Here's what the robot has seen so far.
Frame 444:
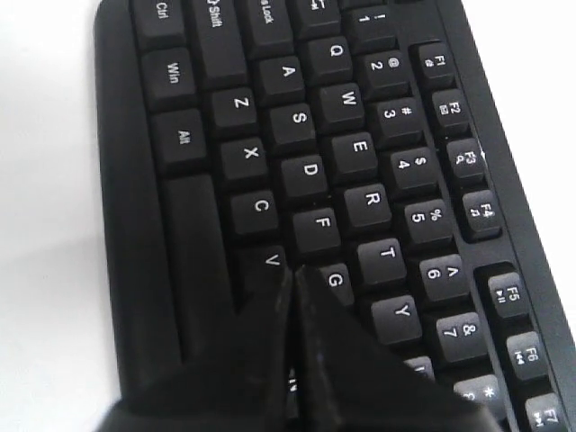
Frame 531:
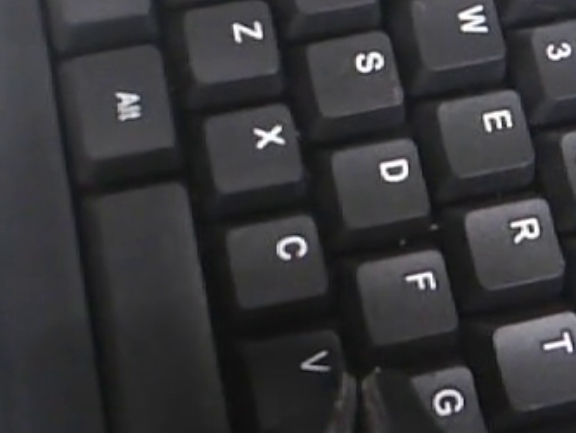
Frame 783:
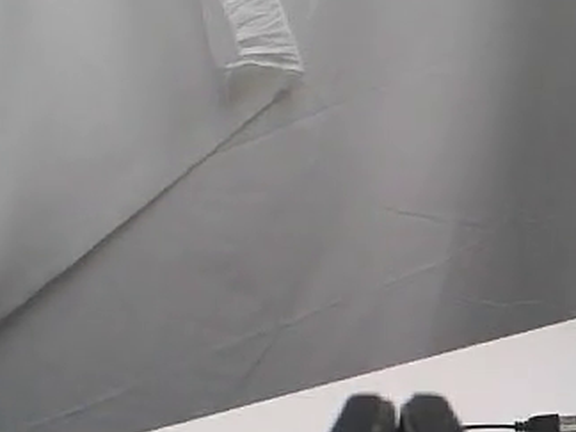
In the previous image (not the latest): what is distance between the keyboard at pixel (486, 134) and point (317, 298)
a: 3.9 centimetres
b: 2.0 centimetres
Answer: a
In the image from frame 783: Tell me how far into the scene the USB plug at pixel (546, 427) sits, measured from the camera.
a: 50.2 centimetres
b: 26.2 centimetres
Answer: a
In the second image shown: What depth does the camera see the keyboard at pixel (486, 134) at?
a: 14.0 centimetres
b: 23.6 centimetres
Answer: a
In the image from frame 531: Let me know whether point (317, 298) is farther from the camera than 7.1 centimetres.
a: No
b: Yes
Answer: b
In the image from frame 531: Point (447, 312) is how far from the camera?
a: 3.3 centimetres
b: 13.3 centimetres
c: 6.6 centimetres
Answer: b
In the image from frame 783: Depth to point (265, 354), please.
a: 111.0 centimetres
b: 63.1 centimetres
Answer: a
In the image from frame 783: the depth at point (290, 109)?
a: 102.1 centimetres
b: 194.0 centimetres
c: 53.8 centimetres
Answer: a
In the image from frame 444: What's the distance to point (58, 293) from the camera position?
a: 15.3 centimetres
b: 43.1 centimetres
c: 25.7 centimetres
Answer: a
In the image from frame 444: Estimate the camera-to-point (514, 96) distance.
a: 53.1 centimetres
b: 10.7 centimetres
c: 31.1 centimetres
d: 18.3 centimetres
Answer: d
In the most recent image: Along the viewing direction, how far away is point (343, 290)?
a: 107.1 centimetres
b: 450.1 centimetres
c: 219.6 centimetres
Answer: a
